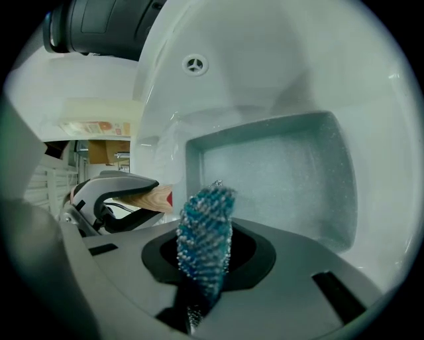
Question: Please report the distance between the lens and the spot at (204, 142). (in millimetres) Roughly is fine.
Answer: Maybe 139 mm.

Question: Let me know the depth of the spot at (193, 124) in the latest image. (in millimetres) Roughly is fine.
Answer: Somewhere near 169 mm.

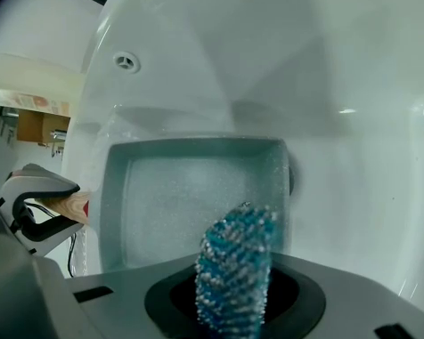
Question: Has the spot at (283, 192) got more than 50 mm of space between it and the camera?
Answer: Yes

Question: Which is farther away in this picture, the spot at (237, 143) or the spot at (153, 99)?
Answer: The spot at (153, 99), I'd say.

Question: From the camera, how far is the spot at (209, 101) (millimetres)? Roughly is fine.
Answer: Looks like 138 mm.

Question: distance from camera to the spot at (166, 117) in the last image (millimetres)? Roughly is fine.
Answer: About 178 mm from the camera.

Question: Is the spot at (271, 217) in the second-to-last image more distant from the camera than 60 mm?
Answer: Yes

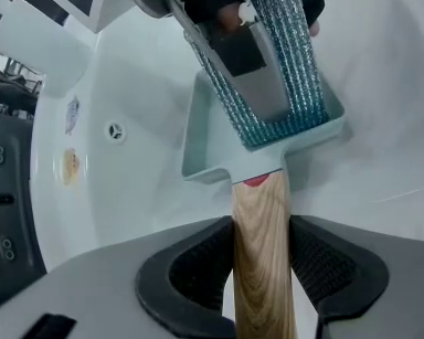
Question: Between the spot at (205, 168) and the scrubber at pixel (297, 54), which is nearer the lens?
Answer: The scrubber at pixel (297, 54) is in front.

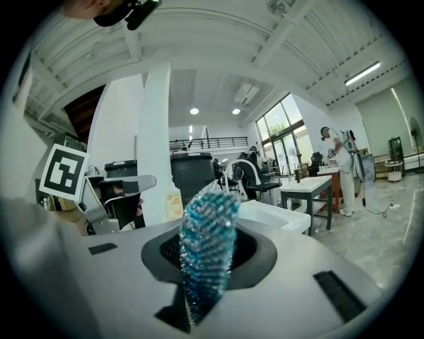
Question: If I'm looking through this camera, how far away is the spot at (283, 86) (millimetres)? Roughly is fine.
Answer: Maybe 1505 mm.

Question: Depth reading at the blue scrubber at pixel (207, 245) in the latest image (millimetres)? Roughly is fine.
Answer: Its depth is about 59 mm.

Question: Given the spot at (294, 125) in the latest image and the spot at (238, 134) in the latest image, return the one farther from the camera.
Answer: I'd go with the spot at (238, 134) in the latest image.

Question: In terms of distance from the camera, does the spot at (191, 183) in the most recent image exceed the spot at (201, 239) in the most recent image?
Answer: Yes

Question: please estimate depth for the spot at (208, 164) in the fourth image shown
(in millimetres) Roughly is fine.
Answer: Its depth is about 1149 mm.

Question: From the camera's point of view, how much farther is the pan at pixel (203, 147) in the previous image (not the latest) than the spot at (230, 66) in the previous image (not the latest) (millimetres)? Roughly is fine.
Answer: Something like 130 mm.

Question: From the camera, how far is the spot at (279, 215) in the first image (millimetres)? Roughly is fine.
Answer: It's about 105 mm away.

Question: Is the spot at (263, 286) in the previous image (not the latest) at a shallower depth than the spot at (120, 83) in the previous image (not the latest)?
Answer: Yes

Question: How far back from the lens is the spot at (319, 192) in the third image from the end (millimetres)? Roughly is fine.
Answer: 87 mm or so.

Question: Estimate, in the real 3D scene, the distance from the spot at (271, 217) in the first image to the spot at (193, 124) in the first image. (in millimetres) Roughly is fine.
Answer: Roughly 188 mm.

